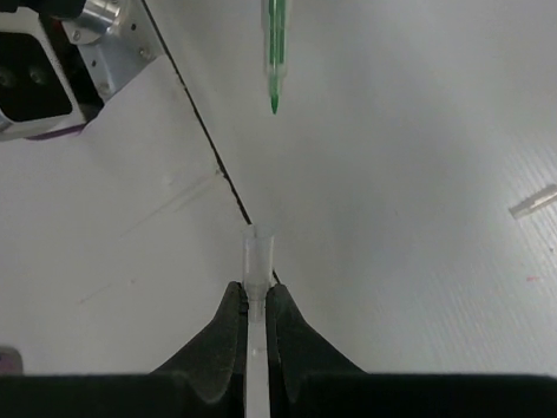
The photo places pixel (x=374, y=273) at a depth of 37.0 cm.
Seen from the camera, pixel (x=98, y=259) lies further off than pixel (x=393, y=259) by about 12.7 cm.
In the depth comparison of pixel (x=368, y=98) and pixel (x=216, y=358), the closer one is pixel (x=216, y=358).
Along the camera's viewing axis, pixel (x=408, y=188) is 35.6 cm out.
